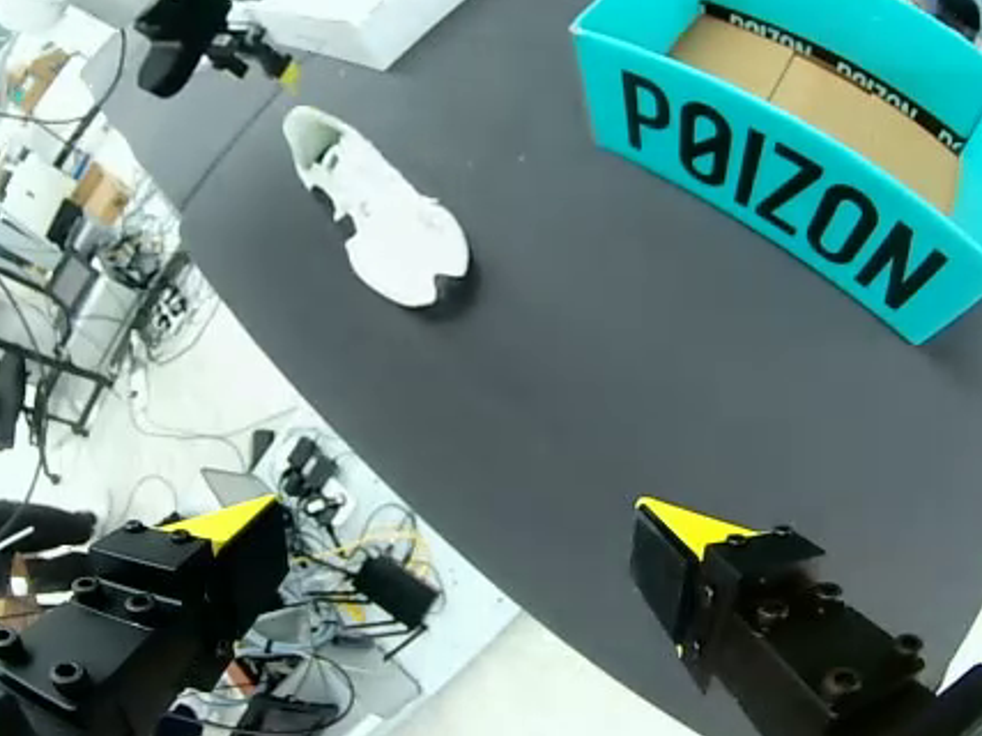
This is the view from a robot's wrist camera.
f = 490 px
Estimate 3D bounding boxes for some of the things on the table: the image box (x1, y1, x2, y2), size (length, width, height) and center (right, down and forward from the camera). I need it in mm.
1. white sneaker: [283, 106, 471, 308]; [271, 100, 104]; [-126, -166, 478] mm

